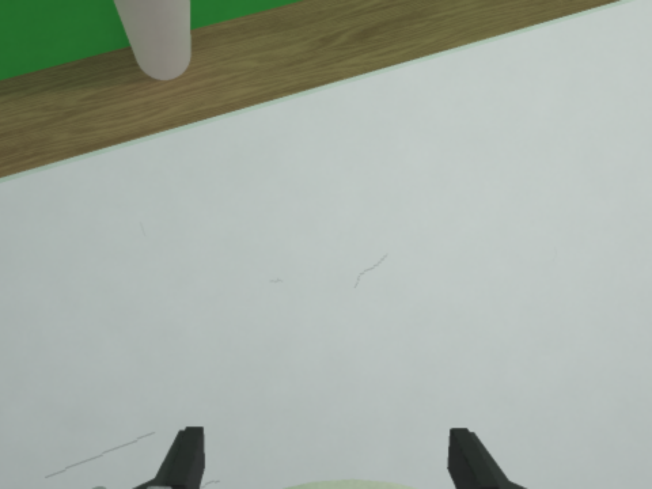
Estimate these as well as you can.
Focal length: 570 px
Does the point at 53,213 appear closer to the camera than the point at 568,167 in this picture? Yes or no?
Yes.
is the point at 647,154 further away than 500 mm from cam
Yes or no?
No.
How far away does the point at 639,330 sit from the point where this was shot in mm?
263
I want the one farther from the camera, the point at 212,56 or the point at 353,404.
point at 212,56
